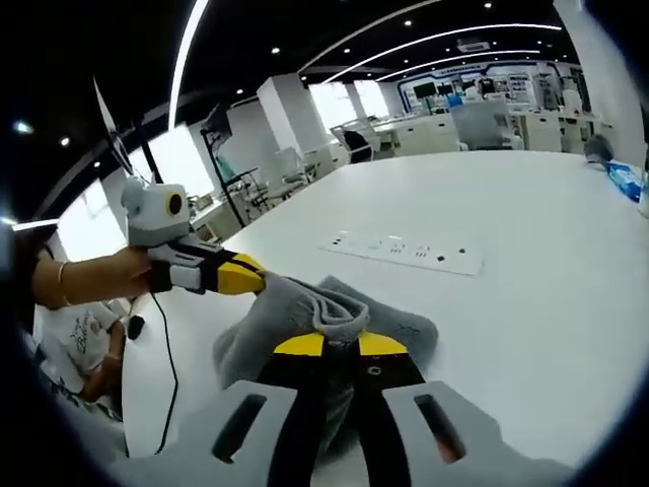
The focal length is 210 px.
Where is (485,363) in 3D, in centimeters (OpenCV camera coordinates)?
(12.9, 10.8, 12.9)

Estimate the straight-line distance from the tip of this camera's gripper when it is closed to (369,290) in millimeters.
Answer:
146

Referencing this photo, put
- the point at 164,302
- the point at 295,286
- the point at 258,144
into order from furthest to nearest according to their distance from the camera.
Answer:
1. the point at 258,144
2. the point at 164,302
3. the point at 295,286

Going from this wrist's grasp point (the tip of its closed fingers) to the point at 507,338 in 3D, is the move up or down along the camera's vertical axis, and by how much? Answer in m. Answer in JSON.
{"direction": "down", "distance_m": 0.037}

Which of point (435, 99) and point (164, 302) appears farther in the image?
point (435, 99)

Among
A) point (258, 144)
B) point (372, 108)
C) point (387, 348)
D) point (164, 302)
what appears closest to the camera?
point (387, 348)

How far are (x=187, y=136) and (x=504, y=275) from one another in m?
5.067

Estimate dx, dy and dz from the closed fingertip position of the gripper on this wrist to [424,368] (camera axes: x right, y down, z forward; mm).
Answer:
(67, 60, 27)

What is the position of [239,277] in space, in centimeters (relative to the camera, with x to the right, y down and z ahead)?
(-9.1, 3.6, 18.7)

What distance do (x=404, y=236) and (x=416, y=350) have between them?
0.208 m

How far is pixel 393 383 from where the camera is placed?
6.3cm

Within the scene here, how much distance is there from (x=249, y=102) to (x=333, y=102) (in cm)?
223.1

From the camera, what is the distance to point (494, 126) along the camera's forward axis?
4.741ft

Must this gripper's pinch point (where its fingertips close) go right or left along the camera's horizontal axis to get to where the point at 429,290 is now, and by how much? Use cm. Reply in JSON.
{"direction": "right", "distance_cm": 9.8}

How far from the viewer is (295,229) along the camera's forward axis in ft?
1.777

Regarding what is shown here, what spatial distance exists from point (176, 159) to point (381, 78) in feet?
20.516

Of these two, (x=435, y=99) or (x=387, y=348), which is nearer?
(x=387, y=348)

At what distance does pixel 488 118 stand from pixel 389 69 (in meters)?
5.675

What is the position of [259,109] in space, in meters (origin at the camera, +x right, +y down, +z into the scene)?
(-1.786, -3.005, 4.107)

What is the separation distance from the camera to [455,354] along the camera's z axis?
0.152 meters

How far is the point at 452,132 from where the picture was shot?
1.909 meters

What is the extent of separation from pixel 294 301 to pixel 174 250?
0.532 ft

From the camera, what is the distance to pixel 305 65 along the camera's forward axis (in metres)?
3.627

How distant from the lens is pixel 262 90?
12.011 ft

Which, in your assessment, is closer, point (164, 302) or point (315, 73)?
point (164, 302)

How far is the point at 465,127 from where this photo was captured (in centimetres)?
160.8

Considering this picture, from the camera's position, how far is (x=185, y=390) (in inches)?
7.60
